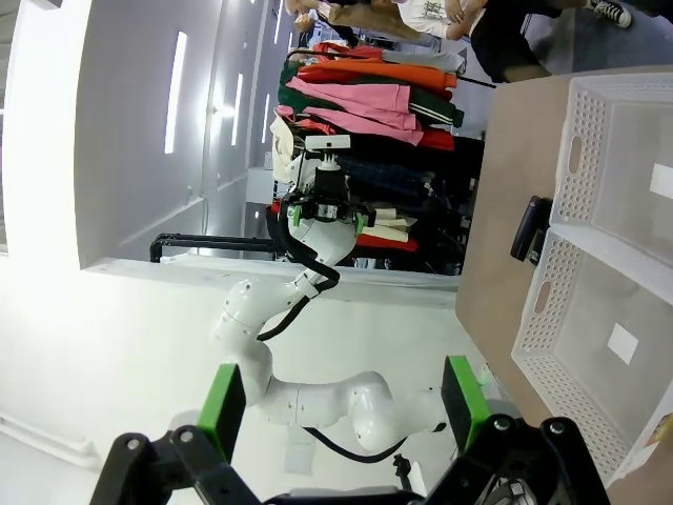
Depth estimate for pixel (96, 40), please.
Close to 1.56 m.
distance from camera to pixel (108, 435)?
Looks like 2.22 m.
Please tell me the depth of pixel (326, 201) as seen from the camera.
Roughly 0.61 m from the viewpoint.
